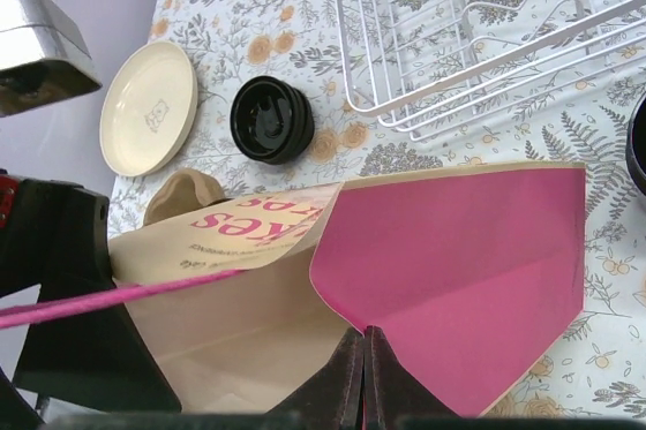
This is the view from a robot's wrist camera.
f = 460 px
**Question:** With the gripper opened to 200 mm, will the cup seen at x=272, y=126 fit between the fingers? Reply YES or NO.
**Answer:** YES

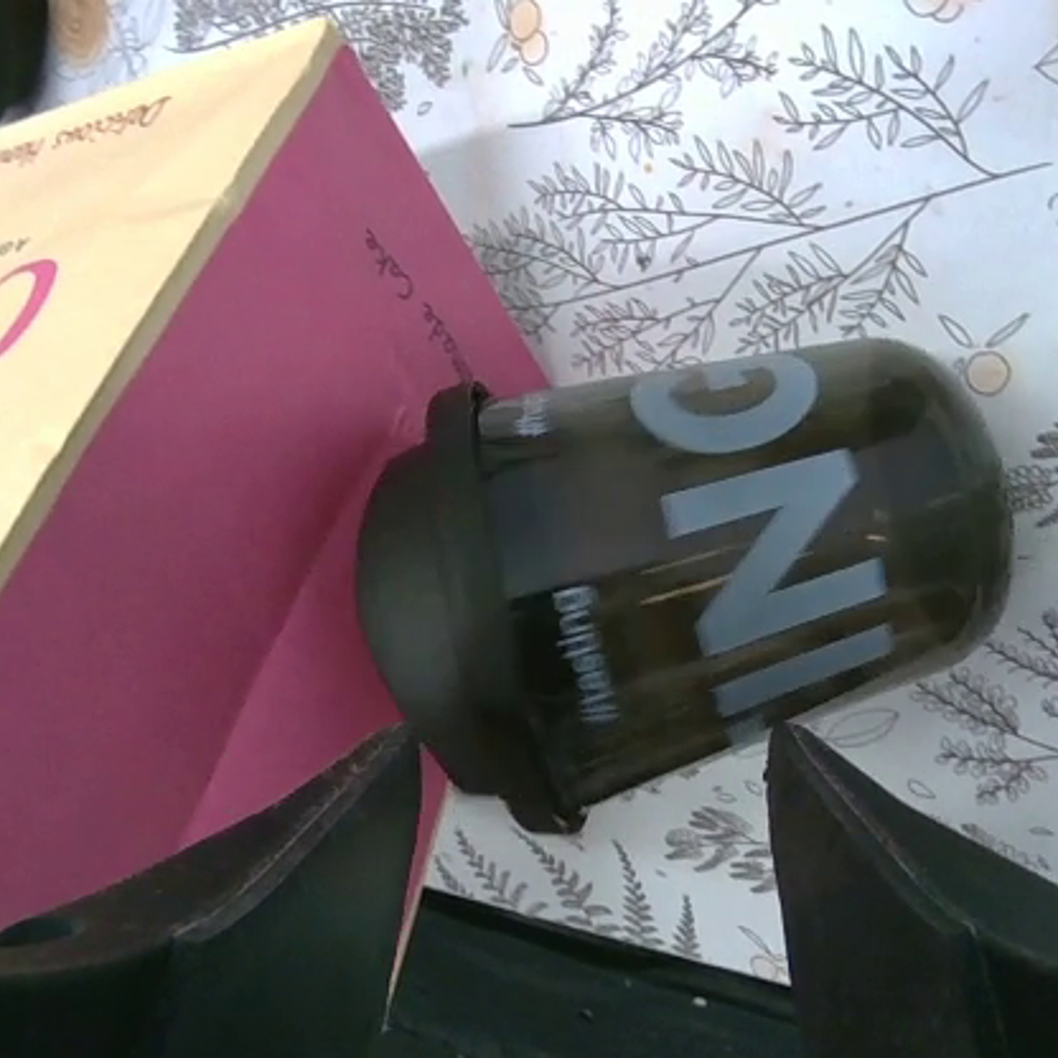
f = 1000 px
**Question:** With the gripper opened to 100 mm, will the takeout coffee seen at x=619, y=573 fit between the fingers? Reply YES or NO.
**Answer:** YES

